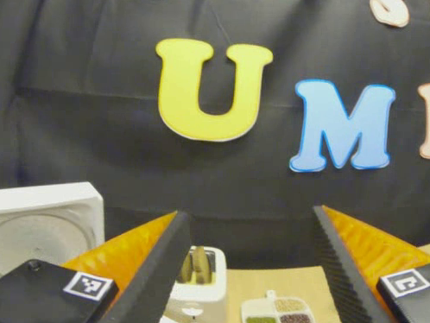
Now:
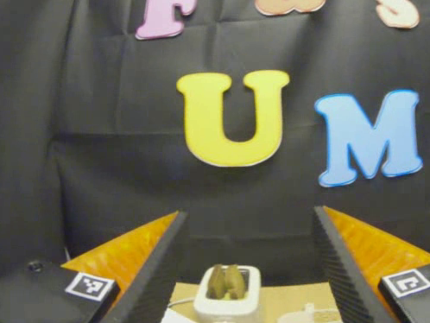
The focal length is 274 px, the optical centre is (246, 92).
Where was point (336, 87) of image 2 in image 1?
[318, 73]
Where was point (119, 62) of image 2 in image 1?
[97, 18]
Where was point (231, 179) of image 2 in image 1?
[200, 153]
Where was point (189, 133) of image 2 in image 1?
[163, 100]
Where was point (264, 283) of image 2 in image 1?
[228, 267]
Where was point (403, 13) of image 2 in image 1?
[394, 11]
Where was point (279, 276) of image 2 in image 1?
[237, 259]
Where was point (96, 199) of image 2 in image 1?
[55, 164]
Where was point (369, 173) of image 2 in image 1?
[339, 162]
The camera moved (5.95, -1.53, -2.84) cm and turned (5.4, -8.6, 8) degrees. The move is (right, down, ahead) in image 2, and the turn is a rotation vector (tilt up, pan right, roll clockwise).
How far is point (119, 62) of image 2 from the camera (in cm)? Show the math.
Same point in image 1: (97, 18)
Lens distortion: too large to triangulate
Depth by eye ≈ 92.7 cm
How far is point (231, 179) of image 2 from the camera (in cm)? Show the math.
Same point in image 1: (200, 153)
Lens distortion: too large to triangulate
Depth by eye ≈ 78.8 cm
